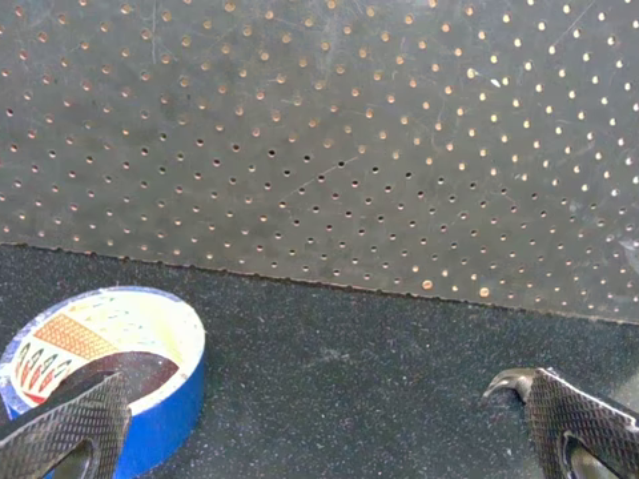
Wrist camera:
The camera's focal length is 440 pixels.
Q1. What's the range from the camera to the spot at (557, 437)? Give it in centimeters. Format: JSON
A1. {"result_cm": 8}

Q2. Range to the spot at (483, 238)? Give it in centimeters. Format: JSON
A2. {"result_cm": 35}

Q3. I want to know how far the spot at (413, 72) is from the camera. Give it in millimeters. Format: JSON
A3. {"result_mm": 300}

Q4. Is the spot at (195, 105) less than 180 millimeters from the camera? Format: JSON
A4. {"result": false}

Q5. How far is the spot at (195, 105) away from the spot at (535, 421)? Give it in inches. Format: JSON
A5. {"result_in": 11}

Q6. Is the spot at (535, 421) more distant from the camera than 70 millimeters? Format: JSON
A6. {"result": true}

